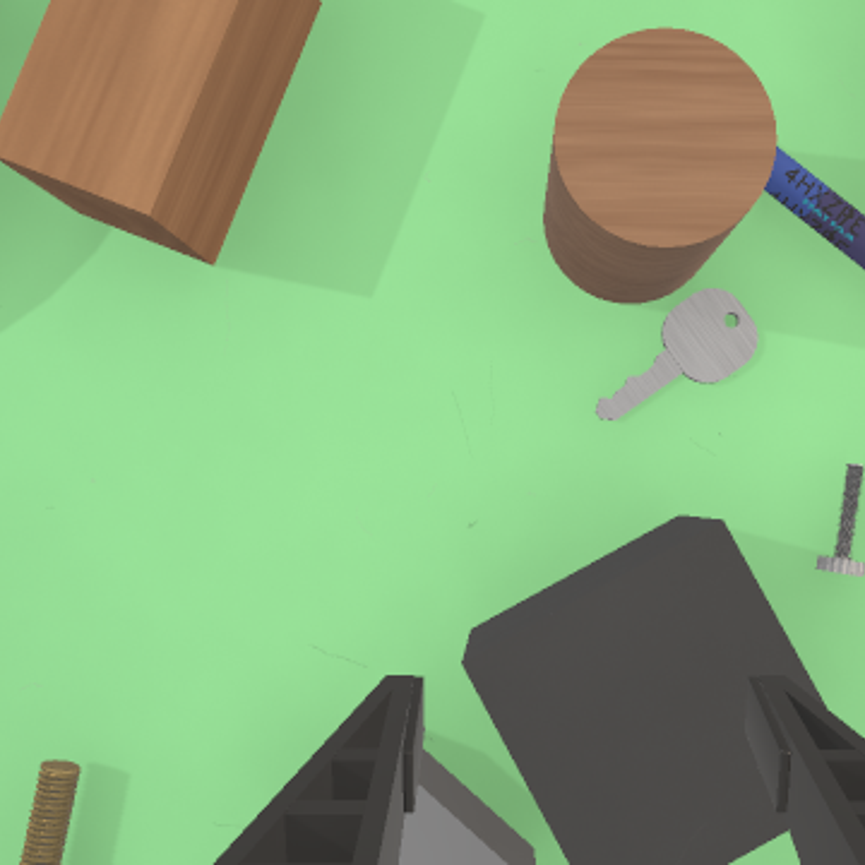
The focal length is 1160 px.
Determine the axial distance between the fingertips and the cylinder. About 116 mm along the axis.
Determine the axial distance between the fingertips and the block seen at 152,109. About 135 mm along the axis.
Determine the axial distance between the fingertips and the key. About 170 mm along the axis.
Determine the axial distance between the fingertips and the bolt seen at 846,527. About 151 mm along the axis.
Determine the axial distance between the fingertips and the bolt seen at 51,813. About 123 mm along the axis.
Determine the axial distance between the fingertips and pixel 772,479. About 163 mm along the axis.
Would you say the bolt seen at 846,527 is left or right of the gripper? Right, as far as I can tell.
